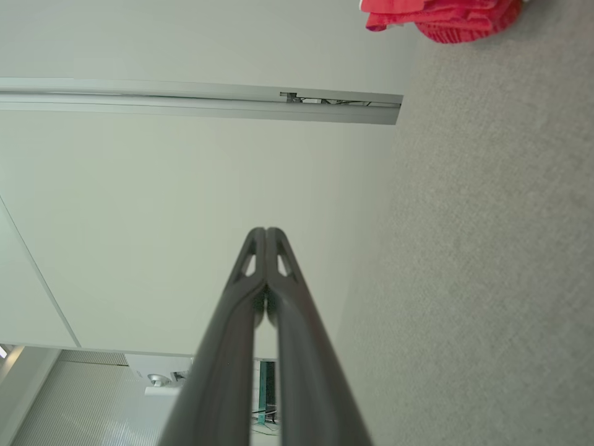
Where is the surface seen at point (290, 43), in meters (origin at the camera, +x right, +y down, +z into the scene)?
(-0.012, -0.337, 0.560)

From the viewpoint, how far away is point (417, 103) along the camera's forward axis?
315 mm

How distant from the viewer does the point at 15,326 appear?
1.024 m

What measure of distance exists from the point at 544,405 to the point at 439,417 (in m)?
0.105

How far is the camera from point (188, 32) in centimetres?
53.5

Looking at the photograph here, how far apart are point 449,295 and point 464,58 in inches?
7.09

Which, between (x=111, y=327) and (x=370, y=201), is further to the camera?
(x=111, y=327)

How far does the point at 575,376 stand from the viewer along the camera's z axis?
0.479 feet

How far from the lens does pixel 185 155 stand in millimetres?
678

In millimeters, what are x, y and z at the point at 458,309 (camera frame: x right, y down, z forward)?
(116, 62, 227)

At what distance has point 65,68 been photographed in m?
0.553

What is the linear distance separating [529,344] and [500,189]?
0.089 metres

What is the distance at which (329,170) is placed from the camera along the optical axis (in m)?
0.724

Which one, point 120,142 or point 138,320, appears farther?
point 138,320

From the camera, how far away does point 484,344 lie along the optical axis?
0.661 ft

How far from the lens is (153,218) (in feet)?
2.556

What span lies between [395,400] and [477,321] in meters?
0.165

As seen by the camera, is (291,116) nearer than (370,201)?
Yes

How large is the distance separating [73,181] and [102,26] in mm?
373

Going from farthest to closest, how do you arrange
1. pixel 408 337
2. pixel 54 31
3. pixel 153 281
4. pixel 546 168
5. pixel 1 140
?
pixel 153 281 → pixel 1 140 → pixel 54 31 → pixel 408 337 → pixel 546 168

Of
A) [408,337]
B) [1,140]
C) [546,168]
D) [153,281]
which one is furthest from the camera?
[153,281]

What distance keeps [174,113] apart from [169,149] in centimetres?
8.7

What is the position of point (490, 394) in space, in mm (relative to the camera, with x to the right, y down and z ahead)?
(120, 107, 196)
